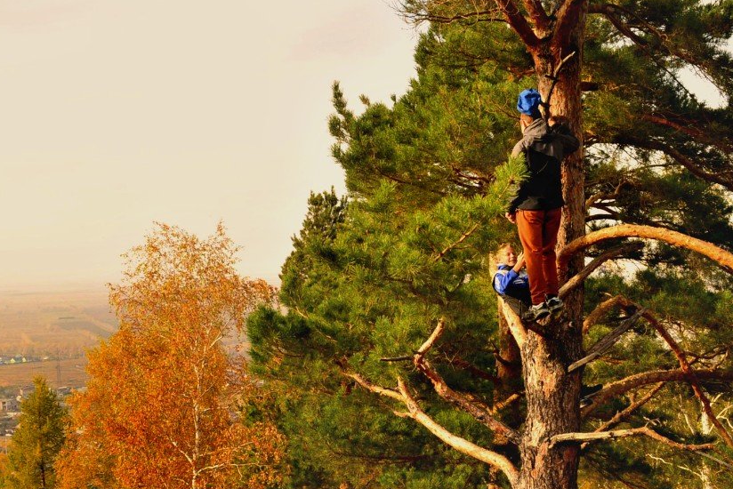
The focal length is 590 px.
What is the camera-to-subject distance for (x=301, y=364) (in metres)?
8.65

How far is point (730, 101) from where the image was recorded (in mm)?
8096

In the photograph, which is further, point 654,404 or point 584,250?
point 654,404

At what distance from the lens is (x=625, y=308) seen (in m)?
7.82

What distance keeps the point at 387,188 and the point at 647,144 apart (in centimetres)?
395

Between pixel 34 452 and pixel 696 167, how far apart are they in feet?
82.1

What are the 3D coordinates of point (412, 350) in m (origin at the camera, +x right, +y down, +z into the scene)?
(0.49, 1.16, 6.42)

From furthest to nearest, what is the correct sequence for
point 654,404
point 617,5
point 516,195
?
1. point 654,404
2. point 617,5
3. point 516,195

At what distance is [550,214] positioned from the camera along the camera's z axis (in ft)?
16.0

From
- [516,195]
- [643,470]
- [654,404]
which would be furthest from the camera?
[654,404]

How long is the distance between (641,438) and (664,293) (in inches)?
230

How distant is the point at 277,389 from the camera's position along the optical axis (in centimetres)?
1379

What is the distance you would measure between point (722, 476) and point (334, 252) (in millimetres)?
5662

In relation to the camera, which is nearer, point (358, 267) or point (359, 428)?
point (358, 267)

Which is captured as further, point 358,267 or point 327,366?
point 327,366

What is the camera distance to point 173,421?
1407 cm

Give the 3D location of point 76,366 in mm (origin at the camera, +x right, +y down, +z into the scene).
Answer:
(-12720, 5374, 25225)

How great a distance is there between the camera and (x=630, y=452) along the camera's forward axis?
10.6 m

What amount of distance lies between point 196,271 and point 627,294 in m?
11.1

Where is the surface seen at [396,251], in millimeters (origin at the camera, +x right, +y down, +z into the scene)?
(292, 75, 5971)

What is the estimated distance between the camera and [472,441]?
9271 mm

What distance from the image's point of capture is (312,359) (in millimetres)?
8469

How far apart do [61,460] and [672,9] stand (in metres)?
20.1
